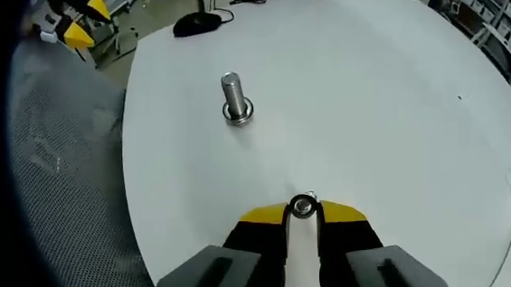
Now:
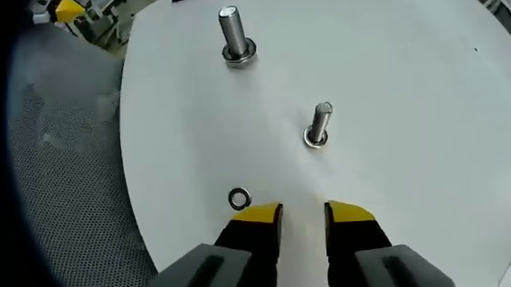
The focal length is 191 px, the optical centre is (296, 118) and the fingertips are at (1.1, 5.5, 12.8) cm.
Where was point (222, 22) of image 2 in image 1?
[224, 87]
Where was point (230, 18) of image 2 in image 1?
[232, 86]
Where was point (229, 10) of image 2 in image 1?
[231, 78]
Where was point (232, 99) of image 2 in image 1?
[230, 156]
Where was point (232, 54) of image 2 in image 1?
[232, 114]
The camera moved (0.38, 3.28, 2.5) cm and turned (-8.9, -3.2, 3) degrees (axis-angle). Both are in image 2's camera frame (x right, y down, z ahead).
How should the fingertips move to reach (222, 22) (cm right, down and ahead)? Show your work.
In image 1: (224, 87)
Lens distortion: too large to triangulate
Estimated depth ≈ 14.5 cm
Right of the camera ≈ -6.6 cm
Down from the camera ≈ -8.6 cm
From the fingertips = (right, down, depth) - fingertips = (-6.6, -8.6, 14.5) - (1.1, 5.5, 12.8) = (-7.7, -14.1, 1.7) cm
Between the fingers? no
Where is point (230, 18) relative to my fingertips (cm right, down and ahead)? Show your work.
In image 1: (232, 86)
Lens distortion: too large to triangulate
Estimated depth ≈ 14.3 cm
Right of the camera ≈ -5.8 cm
Down from the camera ≈ -8.7 cm
From the fingertips = (right, down, depth) - fingertips = (-5.8, -8.7, 14.3) - (1.1, 5.5, 12.8) = (-6.9, -14.2, 1.5) cm
Between the fingers? no
